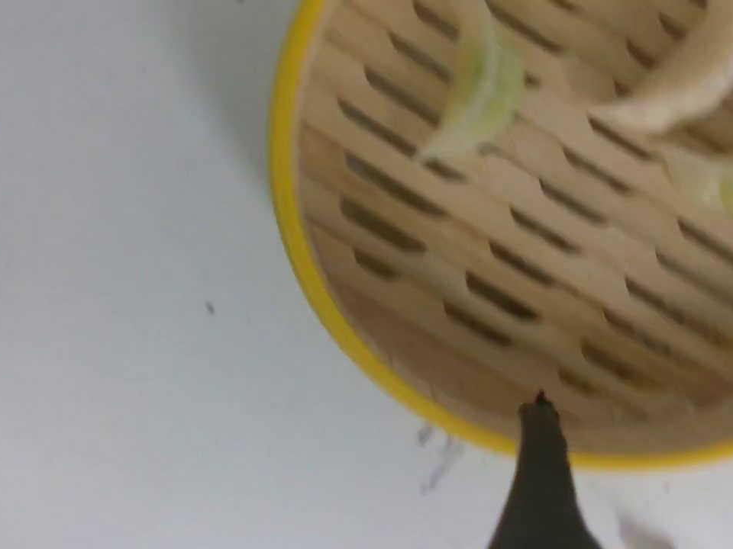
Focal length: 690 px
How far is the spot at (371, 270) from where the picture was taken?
Around 238mm.
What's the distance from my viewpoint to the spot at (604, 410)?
237mm from the camera.
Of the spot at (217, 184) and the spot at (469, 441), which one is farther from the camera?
The spot at (217, 184), I'd say.
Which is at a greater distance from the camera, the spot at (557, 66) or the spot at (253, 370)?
The spot at (253, 370), by depth.
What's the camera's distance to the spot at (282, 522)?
Maybe 281mm.
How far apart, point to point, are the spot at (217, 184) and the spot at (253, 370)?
Roughly 73mm in a straight line.
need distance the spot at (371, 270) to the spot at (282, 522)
Somewhere around 116mm.
